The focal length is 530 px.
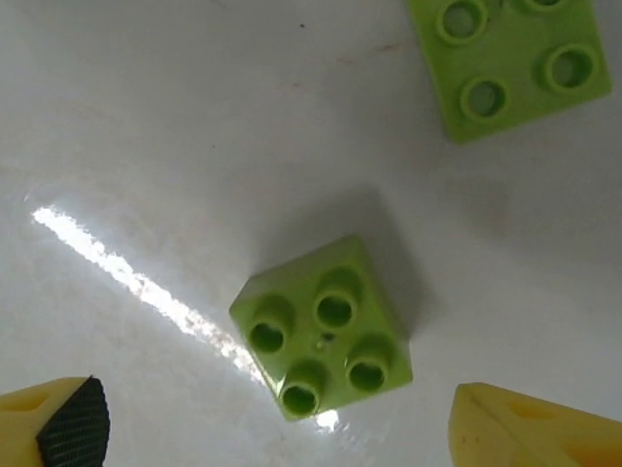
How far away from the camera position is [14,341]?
0.152 metres

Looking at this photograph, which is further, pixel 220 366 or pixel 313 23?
pixel 220 366

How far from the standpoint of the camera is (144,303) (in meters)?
0.143

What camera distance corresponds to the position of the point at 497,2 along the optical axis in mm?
105

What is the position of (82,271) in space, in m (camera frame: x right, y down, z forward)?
(-0.063, 0.010, 0.142)

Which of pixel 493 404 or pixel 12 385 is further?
pixel 12 385

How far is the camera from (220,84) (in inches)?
4.90

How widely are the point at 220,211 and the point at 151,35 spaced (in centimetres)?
4.6

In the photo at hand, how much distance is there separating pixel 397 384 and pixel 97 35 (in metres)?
0.109

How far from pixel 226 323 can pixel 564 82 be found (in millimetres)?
97

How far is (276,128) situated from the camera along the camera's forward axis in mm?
126

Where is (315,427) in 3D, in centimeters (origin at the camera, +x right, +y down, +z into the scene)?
(0.1, 5.3, 14.7)

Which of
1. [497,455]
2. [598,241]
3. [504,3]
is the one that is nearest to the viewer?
[497,455]

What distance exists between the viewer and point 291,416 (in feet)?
0.393

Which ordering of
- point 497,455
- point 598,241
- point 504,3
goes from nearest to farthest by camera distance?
point 497,455 < point 504,3 < point 598,241

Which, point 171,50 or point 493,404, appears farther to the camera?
point 171,50

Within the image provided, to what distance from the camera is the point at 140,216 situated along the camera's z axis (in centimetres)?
13.6

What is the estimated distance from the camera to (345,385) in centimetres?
12.1

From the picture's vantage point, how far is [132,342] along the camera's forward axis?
14.7 centimetres

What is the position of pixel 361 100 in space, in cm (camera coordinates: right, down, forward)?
(1.1, -3.1, 12.2)

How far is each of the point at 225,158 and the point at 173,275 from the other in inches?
1.39

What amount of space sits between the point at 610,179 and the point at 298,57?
0.074 m

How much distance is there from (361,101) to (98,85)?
6.5 centimetres
